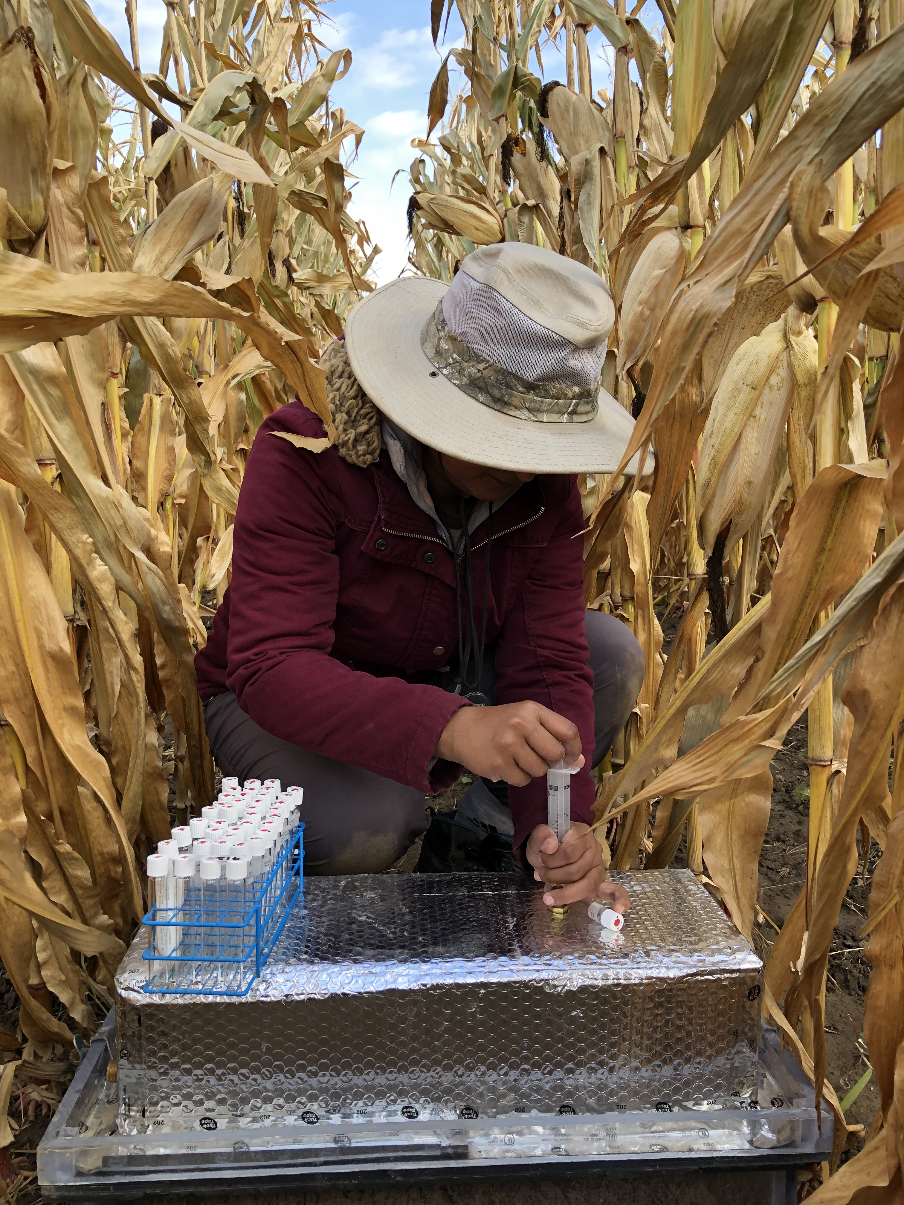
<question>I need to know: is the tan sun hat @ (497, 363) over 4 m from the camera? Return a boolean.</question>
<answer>False</answer>
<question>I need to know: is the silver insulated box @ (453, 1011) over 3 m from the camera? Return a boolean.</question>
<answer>False</answer>
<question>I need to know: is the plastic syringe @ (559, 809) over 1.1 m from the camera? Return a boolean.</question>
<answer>True</answer>
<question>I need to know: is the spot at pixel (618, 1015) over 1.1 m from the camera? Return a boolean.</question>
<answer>True</answer>
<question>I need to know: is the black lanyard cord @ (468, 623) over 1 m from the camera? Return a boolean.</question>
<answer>True</answer>
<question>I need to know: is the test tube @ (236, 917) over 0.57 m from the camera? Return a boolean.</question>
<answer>True</answer>
